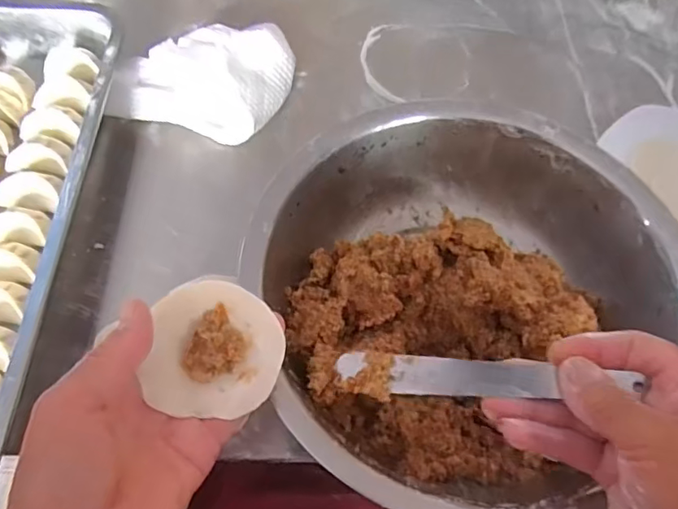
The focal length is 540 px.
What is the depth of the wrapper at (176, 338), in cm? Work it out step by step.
Opposite edges: (140, 366), (282, 366)
True size ≈ 7.4 cm
Apparent size = 282 − 140 = 142 px
Distance = focal length × true size / apparent size = 540 × 7.4 / 142 = 28.1 cm
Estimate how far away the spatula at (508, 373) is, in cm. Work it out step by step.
Opposite edges: (336, 371), (643, 386)
True size ≈ 16.4 cm
Apparent size = √((643 − 336)² + (386 − 371)²) = 307 px
Distance = focal length × true size / apparent size = 540 × 16.4 / 307 = 28.8 cm
